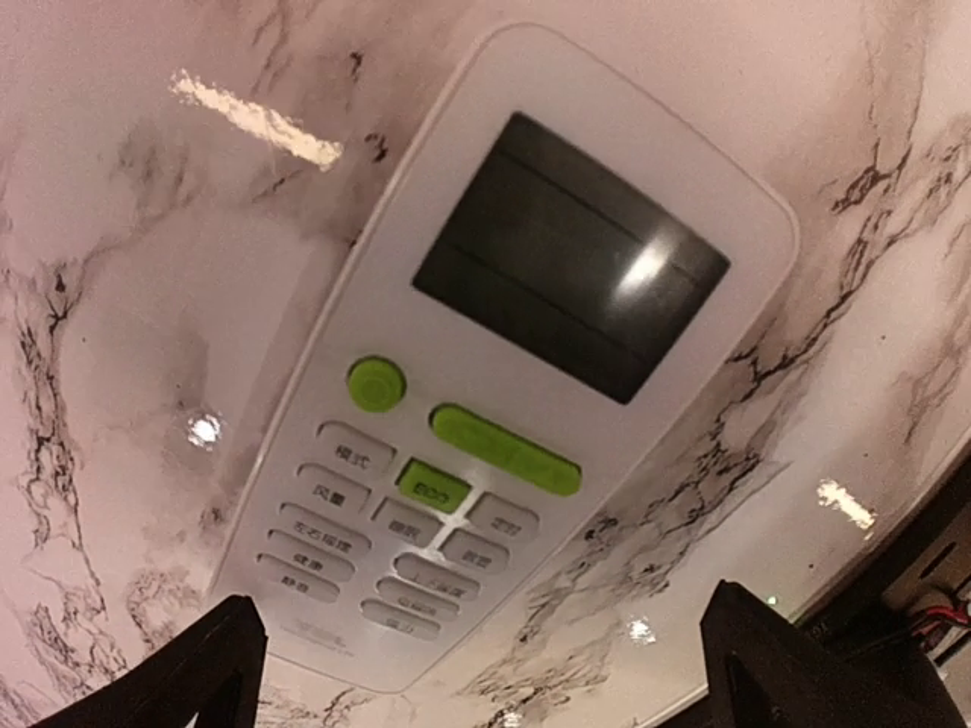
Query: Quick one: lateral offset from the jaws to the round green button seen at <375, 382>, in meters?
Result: 0.016 m left
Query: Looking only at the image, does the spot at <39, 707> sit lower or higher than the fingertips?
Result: lower
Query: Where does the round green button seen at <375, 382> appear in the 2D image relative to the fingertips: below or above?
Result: above
